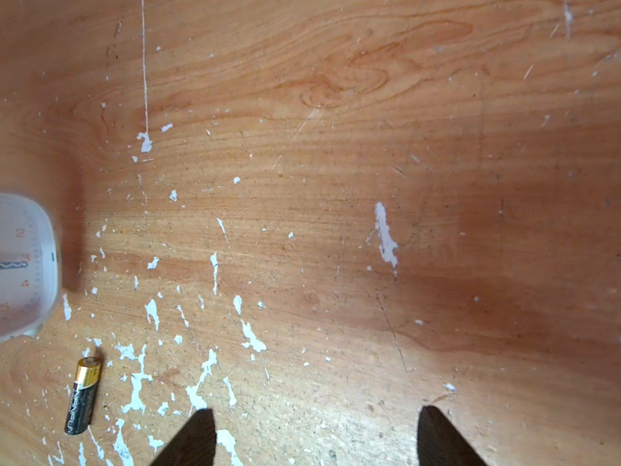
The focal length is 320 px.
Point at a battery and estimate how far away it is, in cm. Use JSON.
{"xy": [91, 364], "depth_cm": 22.9}
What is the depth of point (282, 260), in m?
0.175
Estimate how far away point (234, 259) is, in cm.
18.9
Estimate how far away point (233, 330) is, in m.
0.188
